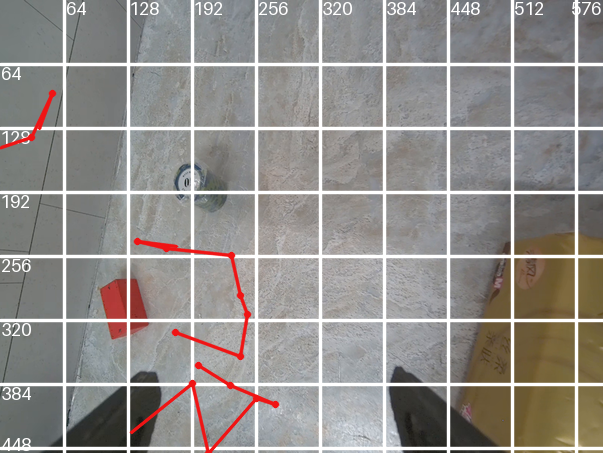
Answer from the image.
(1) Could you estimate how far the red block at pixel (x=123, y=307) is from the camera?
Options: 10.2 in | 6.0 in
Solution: 10.2 in
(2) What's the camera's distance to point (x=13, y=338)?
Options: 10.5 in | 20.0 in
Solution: 10.5 in
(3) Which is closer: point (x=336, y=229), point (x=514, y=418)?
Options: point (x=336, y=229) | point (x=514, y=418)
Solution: point (x=514, y=418)
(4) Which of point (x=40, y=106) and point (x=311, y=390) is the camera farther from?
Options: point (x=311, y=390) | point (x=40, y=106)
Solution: point (x=40, y=106)
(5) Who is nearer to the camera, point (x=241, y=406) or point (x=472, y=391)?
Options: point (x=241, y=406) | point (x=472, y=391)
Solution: point (x=472, y=391)
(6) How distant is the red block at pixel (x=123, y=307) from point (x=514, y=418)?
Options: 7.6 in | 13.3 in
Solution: 13.3 in
